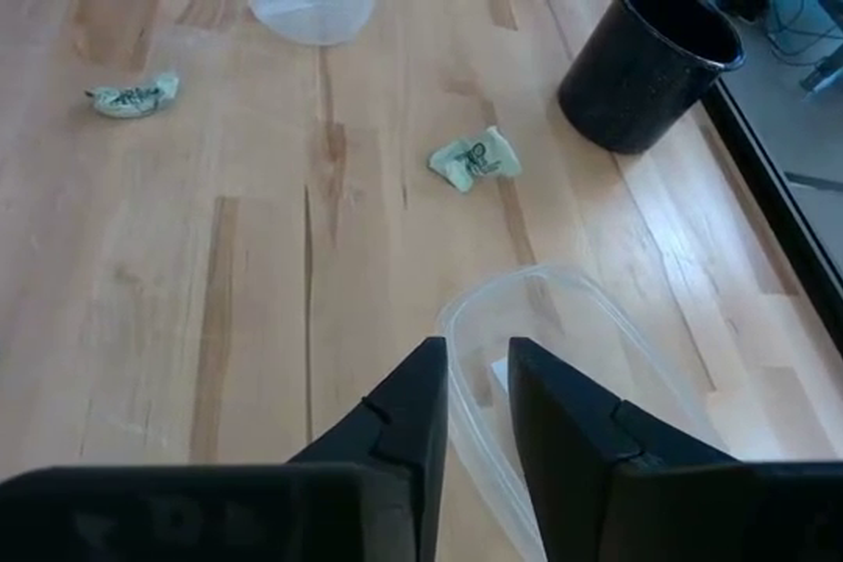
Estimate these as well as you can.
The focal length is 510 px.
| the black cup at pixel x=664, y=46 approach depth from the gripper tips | 0.246 m |
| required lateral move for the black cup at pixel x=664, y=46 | right |
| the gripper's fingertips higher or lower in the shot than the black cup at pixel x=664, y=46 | lower |
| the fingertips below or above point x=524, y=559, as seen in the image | above |
